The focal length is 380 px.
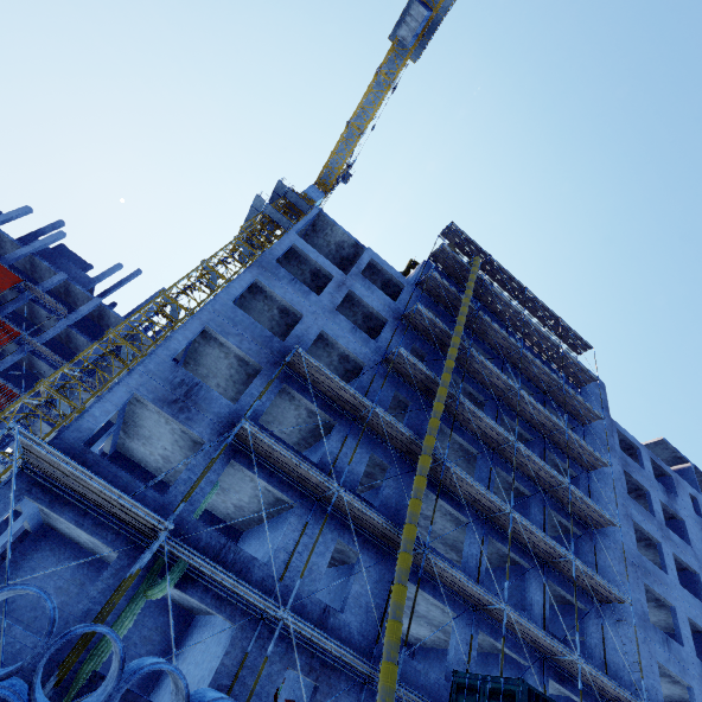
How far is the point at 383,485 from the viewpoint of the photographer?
16274mm

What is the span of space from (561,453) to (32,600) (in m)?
28.3

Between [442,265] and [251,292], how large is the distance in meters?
15.0

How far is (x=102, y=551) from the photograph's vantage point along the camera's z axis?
47.7 ft

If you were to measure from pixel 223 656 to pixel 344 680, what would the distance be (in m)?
4.01

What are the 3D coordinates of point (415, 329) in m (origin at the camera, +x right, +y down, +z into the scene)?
(3.82, -1.27, 22.73)

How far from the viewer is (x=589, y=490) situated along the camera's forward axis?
2391cm

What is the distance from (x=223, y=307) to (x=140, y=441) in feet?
23.2

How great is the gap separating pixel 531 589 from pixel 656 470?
23371 mm

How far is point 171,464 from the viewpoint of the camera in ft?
55.7

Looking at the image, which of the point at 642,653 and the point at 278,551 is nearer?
the point at 278,551

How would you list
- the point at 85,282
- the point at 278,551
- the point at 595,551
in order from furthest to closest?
the point at 85,282 → the point at 595,551 → the point at 278,551

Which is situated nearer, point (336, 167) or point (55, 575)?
point (55, 575)

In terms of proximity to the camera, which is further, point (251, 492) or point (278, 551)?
point (251, 492)

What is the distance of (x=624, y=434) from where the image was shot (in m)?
31.2

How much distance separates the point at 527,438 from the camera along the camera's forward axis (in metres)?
24.8

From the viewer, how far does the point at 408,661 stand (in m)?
12.9

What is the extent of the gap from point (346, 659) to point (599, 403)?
1175 inches

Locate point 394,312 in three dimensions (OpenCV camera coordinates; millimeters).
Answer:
(2570, -2276, 22863)

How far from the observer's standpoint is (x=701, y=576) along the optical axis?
2632cm

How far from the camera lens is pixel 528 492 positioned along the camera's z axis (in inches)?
833

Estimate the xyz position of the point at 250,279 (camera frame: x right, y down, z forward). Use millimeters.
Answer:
(-4783, -3393, 18039)

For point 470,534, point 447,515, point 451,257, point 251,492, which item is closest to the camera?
point 251,492
